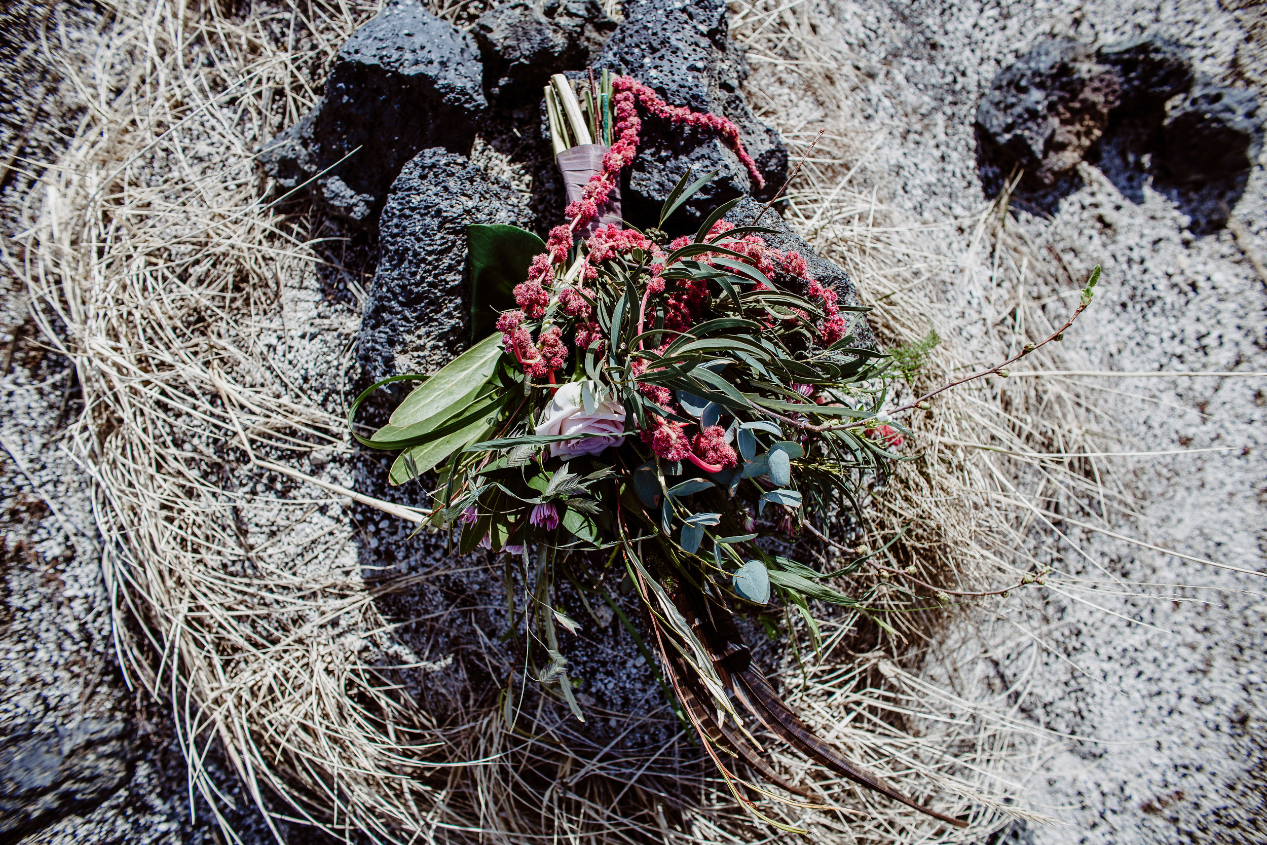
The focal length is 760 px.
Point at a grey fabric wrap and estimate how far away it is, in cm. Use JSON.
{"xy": [581, 176], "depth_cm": 58.6}
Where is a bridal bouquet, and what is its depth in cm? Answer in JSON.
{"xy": [654, 427], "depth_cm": 50.1}
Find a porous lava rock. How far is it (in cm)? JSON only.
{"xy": [429, 261], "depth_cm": 57.9}
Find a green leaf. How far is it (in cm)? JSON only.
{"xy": [440, 428], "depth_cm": 55.4}
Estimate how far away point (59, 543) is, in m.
0.67
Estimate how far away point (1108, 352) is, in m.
0.78
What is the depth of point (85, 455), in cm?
65.8
